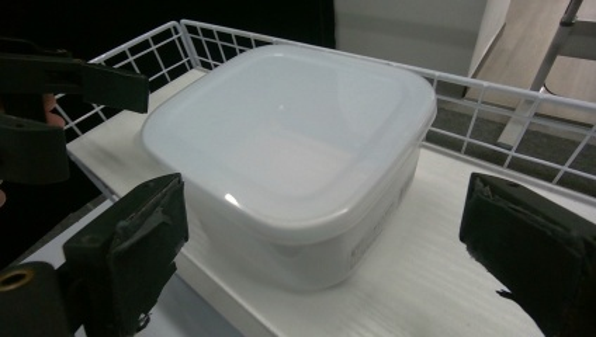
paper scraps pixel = no paper scraps in this image
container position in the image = x=287, y=148
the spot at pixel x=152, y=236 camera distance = 7.0 cm
